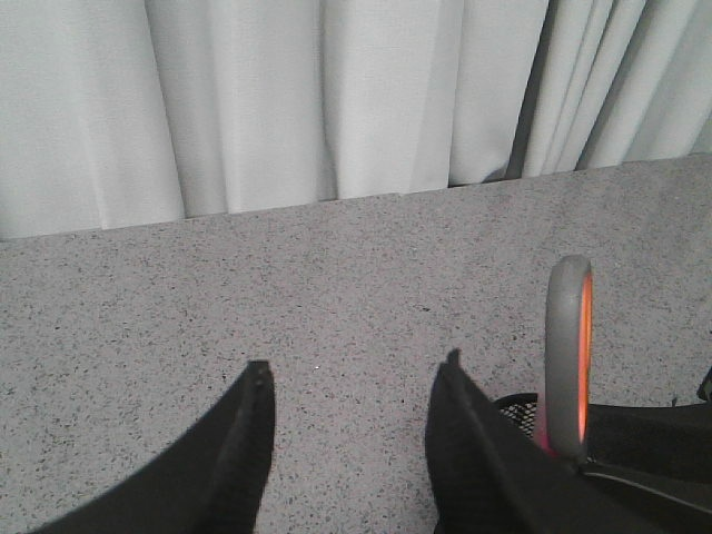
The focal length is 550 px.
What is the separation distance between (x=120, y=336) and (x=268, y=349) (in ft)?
0.346

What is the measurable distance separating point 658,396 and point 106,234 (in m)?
0.460

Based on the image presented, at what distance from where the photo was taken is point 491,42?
547mm

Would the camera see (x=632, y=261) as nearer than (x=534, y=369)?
No

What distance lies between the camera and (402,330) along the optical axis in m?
0.433

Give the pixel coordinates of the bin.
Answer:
(515, 409)

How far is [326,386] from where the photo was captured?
0.384m

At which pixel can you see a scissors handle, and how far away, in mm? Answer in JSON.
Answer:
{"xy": [566, 356], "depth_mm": 135}

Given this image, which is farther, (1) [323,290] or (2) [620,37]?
(2) [620,37]

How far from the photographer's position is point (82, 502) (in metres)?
0.307

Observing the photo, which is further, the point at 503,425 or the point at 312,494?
the point at 312,494

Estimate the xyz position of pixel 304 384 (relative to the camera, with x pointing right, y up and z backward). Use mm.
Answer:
(-37, -97, -384)

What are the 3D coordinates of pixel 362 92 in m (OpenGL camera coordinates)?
(0.005, 0.137, -0.496)

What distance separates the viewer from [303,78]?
18.50 inches

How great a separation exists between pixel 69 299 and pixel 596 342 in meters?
0.414

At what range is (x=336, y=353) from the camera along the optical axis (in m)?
0.407

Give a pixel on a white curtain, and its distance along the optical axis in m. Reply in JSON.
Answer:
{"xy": [333, 101], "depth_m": 0.510}

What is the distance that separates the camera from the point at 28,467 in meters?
0.318

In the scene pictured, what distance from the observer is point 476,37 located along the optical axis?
0.539 meters

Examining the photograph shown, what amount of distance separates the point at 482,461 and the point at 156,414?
31.9 centimetres
